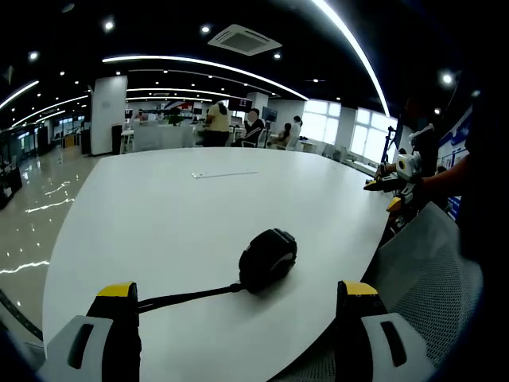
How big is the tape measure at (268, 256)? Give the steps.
Actual span ≈ 8.9 cm
Endpoints: (239, 273), (296, 242)
Span in pixels = √((296 - 239)² + (273 - 242)²) = 65 px
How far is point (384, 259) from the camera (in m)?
0.283
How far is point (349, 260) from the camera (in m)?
0.296
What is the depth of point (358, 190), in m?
0.756
